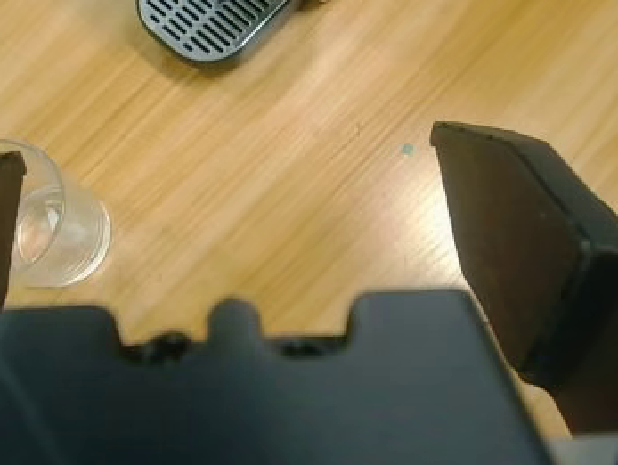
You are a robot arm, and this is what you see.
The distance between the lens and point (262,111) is 340 mm.
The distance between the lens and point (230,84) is 342 mm.
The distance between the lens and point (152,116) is 336 mm.
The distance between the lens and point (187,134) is 335 mm.
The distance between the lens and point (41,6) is 345 mm.
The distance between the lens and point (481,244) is 108 mm.
